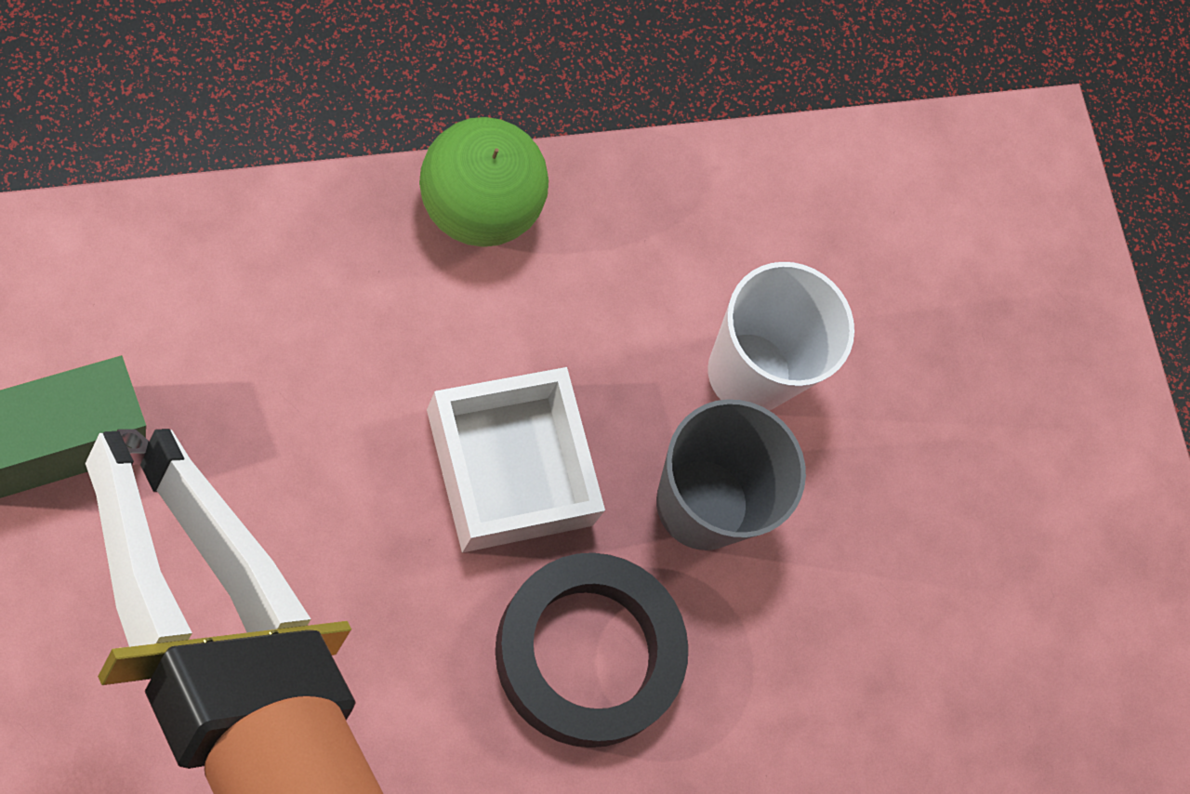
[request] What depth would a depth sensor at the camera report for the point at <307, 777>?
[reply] 0.9 meters
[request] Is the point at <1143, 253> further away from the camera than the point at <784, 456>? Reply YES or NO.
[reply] YES
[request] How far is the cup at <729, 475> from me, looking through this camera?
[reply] 1.4 meters
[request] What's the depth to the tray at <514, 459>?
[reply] 1.3 meters
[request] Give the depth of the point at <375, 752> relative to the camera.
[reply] 1.3 meters
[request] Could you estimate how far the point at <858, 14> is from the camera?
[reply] 2.3 meters
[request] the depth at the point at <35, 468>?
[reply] 1.2 meters
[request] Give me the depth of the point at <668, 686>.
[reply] 1.3 meters
